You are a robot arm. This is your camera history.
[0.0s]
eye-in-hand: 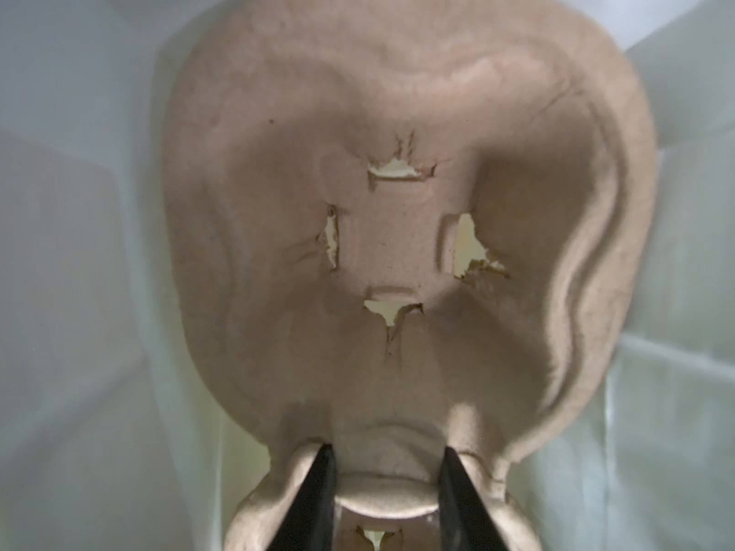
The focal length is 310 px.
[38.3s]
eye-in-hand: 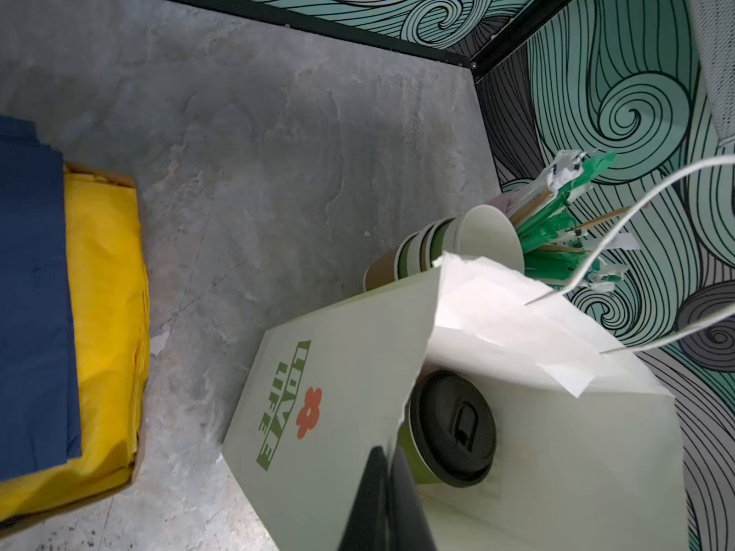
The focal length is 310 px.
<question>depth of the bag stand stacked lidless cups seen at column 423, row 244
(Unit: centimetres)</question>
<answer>28.2 cm.</answer>
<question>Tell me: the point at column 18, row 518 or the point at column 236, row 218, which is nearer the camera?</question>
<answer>The point at column 18, row 518.</answer>
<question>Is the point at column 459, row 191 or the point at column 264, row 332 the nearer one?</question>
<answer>The point at column 264, row 332.</answer>
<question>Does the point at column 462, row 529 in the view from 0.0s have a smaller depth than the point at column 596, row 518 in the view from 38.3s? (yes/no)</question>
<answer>Yes.</answer>
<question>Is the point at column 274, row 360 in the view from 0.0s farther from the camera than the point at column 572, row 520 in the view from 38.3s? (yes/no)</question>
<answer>No.</answer>
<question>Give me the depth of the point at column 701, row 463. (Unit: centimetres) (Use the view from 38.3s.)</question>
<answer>46.5 cm.</answer>
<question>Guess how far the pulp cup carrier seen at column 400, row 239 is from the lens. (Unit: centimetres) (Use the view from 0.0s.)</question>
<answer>9.9 cm.</answer>
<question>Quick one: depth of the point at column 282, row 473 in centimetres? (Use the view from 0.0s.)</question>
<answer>8.4 cm.</answer>
